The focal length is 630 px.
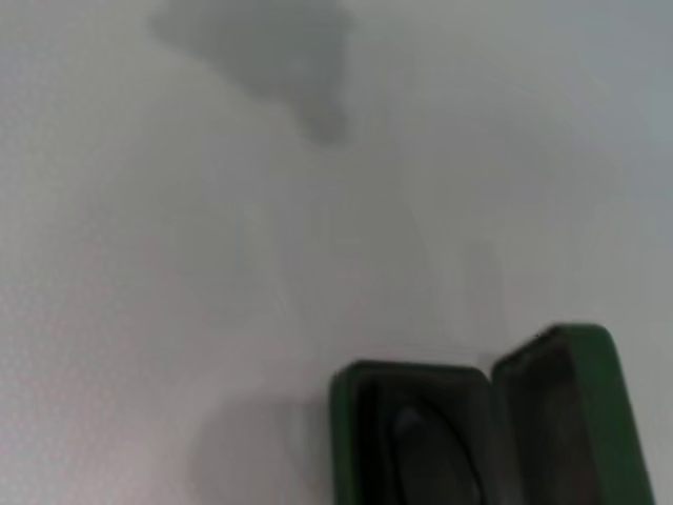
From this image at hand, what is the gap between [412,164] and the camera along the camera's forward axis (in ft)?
0.810
